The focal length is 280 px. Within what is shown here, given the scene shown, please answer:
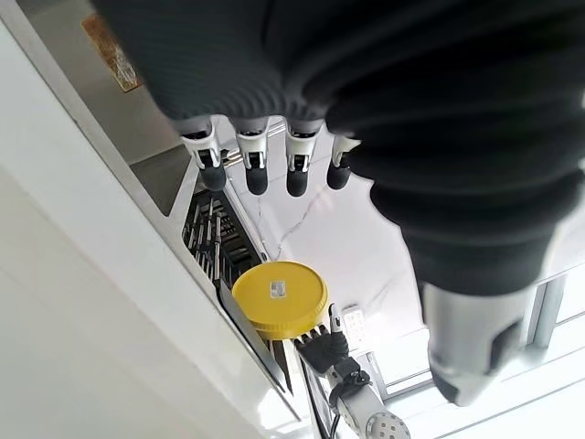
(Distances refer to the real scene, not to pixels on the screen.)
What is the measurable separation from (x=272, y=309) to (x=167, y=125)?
15.16 inches

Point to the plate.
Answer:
(280, 299)

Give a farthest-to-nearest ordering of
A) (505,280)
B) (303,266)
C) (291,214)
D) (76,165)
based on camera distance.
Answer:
(291,214), (303,266), (76,165), (505,280)

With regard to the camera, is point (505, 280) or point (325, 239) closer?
point (505, 280)

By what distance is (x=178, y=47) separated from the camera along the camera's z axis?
0.208 feet

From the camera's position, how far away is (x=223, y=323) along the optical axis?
10.93 inches

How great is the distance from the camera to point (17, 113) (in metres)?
0.13

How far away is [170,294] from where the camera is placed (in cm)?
21.1

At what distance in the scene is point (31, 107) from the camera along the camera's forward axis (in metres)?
0.14

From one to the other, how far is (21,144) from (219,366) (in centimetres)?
20.5

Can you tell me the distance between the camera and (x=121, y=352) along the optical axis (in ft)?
0.70

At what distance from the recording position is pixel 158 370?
0.748 feet

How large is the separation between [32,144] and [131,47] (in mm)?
114

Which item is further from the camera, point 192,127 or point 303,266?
point 303,266

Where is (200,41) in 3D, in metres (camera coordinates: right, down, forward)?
(-0.021, -0.042, 0.061)

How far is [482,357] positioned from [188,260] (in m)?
0.23

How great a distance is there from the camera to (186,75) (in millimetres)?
72

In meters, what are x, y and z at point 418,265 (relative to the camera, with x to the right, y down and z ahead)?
(0.029, 0.007, 0.069)
